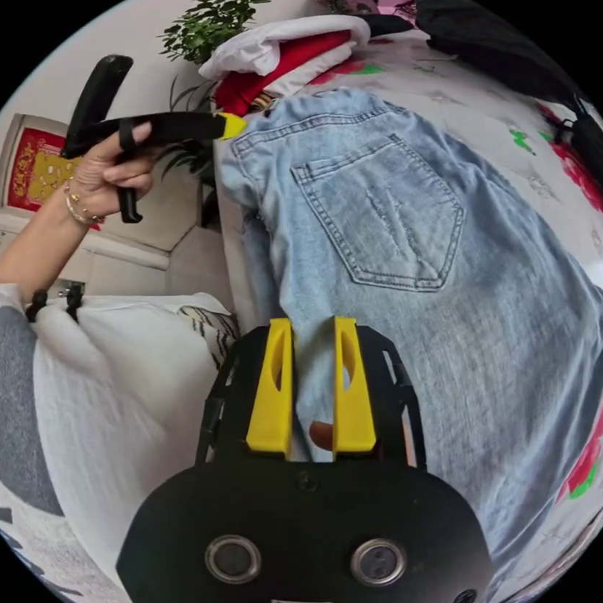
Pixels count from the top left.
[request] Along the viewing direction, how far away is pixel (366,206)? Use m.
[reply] 0.200 m
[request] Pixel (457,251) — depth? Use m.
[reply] 0.168 m
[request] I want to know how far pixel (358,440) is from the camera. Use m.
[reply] 0.055 m
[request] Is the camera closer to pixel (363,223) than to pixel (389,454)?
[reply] no
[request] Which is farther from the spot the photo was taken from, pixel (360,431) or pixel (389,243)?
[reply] pixel (389,243)
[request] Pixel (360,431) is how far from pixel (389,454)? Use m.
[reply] 0.013 m
